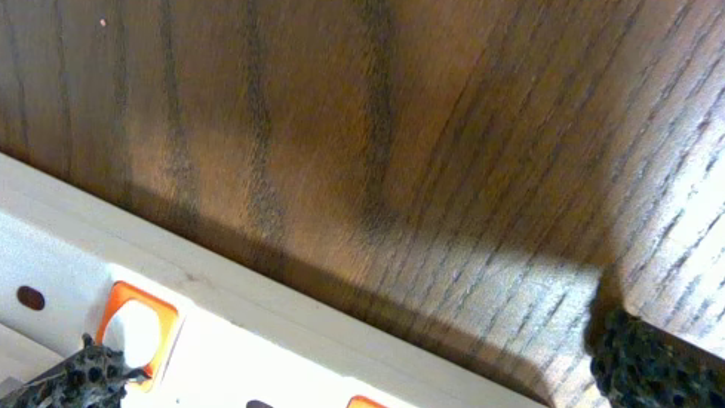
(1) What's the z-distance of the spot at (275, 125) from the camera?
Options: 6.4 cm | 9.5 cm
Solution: 9.5 cm
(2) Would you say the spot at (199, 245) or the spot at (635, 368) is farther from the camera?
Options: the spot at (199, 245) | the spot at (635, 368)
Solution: the spot at (199, 245)
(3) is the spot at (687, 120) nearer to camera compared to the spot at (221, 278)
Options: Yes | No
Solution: Yes
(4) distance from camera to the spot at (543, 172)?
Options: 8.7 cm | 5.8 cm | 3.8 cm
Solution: 8.7 cm
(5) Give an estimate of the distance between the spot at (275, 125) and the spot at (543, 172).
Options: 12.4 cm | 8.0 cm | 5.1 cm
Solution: 5.1 cm
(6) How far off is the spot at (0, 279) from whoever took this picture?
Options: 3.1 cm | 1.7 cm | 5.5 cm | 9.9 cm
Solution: 9.9 cm
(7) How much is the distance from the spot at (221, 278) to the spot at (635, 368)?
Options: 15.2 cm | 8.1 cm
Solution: 8.1 cm
